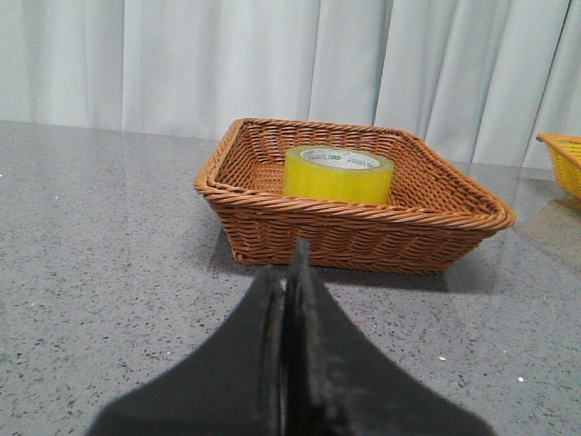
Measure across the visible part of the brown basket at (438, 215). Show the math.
Real size ~ 23.7 cm
Edges: (196, 188), (506, 205)
Size in the image = sqrt((506 - 196)**2 + (205 - 188)**2) = 310 px
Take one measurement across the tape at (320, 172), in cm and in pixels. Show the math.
Real size ~ 10.5 cm
Edges: (284, 168), (391, 179)
Size in the image = sqrt((391 - 284)**2 + (179 - 168)**2) = 108 px
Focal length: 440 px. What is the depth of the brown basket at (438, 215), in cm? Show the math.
Depth = focal length * real size / size in the image = 440 * 23.7 / 310 = 33.6 cm
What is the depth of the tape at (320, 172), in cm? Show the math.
Depth = focal length * real size / size in the image = 440 * 10.5 / 108 = 42.8 cm
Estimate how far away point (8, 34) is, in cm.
71.6
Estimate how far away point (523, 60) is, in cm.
75.4
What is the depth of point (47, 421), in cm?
20.0
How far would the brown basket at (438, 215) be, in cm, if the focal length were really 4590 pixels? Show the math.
Depth = focal length * real size / size in the image = 4590 * 23.7 / 310 = 350.9 cm
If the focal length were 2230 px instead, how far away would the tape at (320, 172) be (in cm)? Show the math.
Depth = focal length * real size / size in the image = 2230 * 10.5 / 108 = 216.8 cm
